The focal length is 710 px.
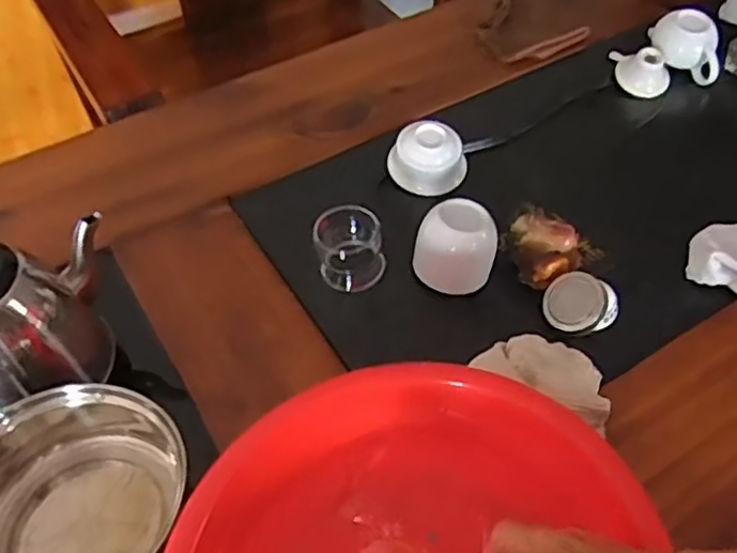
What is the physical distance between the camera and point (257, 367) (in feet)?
2.049

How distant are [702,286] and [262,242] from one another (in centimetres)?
42.8

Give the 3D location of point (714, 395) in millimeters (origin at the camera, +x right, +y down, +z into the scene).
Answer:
(288, 99, 560)

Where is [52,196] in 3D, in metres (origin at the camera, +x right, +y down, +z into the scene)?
(-0.327, -0.083, 0.780)

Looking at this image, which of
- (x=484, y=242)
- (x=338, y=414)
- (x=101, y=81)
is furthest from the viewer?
(x=101, y=81)

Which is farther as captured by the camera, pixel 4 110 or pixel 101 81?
pixel 4 110

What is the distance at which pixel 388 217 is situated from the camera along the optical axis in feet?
2.419

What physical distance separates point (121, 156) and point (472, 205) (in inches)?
15.81

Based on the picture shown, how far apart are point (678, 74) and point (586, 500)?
614mm

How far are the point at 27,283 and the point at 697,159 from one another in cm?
71.8

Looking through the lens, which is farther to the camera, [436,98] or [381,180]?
[436,98]

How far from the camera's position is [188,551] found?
437 mm

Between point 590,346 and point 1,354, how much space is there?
1.592 feet

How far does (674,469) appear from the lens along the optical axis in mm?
528

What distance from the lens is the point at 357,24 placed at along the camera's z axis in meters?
1.530

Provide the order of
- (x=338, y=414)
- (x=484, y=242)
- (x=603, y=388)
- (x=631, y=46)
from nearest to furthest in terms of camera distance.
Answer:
1. (x=338, y=414)
2. (x=603, y=388)
3. (x=484, y=242)
4. (x=631, y=46)

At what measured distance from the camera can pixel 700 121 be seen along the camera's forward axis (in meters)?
0.827

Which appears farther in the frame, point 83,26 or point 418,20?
point 83,26

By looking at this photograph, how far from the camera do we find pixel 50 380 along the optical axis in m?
0.580

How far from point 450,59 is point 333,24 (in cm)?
71.4

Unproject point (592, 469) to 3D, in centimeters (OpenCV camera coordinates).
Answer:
(14.8, 12.7, 45.0)

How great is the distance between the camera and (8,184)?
77.0 centimetres

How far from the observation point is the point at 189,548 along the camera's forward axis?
0.438 metres
